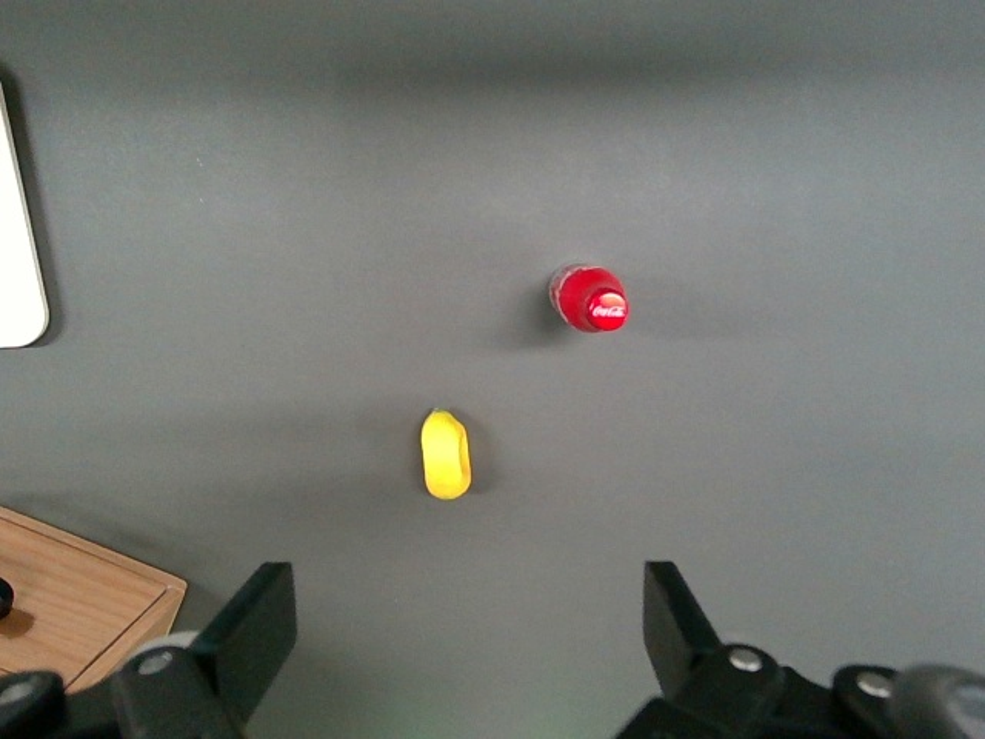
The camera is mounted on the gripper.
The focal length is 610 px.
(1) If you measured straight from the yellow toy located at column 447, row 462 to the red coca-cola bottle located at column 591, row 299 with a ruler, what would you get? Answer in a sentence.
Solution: I'd say 0.206 m.
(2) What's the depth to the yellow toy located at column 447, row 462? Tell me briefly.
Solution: About 0.555 m from the camera.
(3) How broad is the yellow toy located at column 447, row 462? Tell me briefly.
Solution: roughly 0.039 m
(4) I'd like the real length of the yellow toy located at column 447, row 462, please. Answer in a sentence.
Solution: My estimate is 0.084 m.
